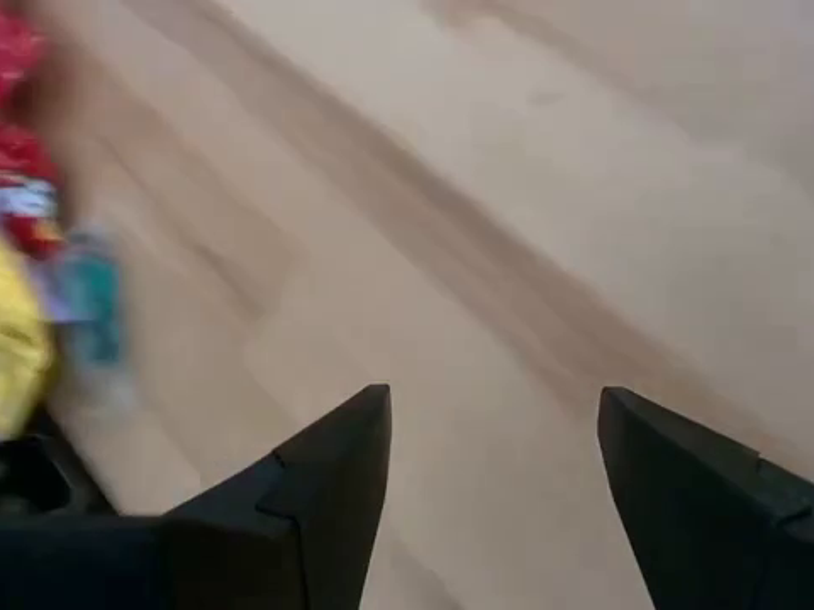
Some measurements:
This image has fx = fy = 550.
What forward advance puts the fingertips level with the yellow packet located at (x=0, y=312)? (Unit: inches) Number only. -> 3.8
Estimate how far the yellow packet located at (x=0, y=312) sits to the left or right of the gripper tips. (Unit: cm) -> 17.9 left
